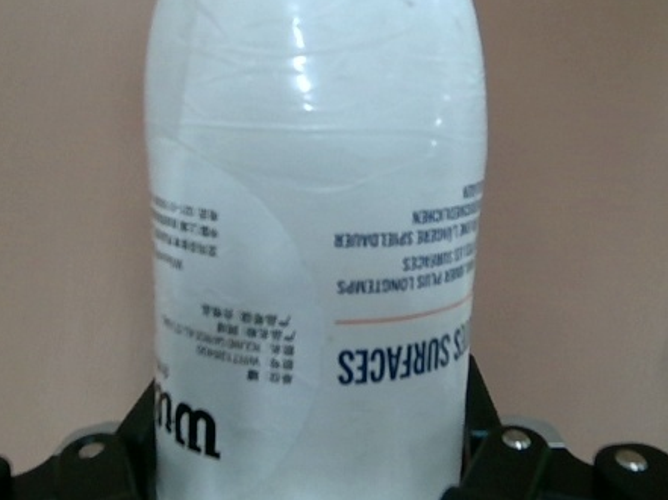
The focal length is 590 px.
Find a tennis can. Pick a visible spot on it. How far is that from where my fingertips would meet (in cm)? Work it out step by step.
Where the fingertips would meet: at (319, 378), depth ~ 16.4 cm
Tennis can: at (308, 178), depth ~ 12.4 cm
Forward = object depth - fingertip depth = 12.4 - 16.4 = -4.0 cm
Right of the fingertips ~ 0.0 cm
Down from the fingertips ~ -5.7 cm
Total distance = sqrt(forward**2 + right**2 + down**2) = sqrt((-4.0)**2 + 0.0**2 + (-5.7)**2) = 7.0 cm
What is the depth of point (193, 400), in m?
0.128
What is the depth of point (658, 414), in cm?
40.3
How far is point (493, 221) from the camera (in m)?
0.331
